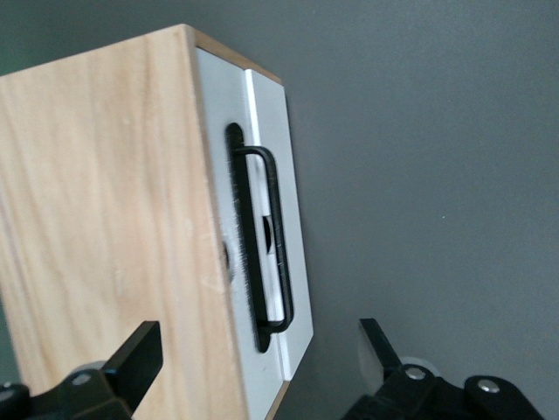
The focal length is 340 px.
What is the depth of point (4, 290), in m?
0.340
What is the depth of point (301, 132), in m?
0.427
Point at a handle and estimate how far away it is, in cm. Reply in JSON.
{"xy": [266, 327], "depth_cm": 31.0}
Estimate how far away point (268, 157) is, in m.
0.279
